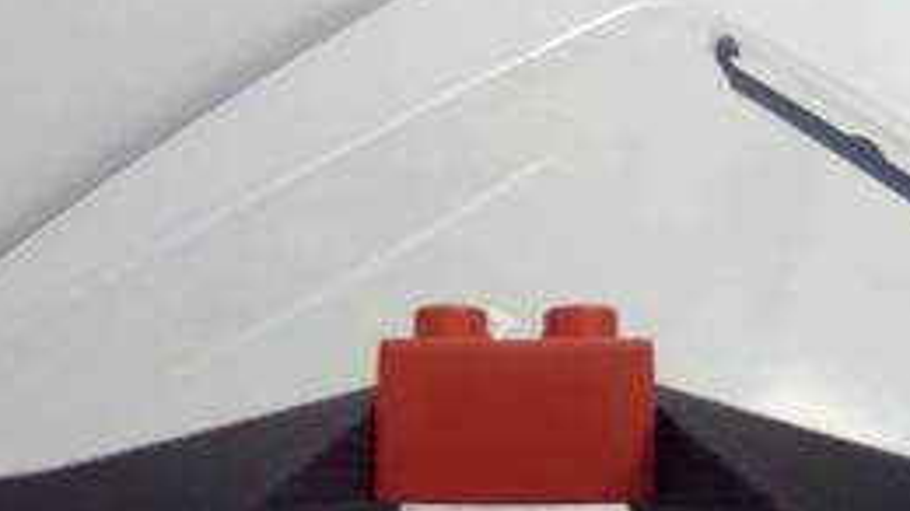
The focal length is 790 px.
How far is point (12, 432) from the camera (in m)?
0.335
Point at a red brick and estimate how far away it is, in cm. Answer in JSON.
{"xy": [516, 397], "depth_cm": 8.9}
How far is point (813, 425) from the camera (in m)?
0.344
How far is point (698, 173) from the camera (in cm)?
46.7
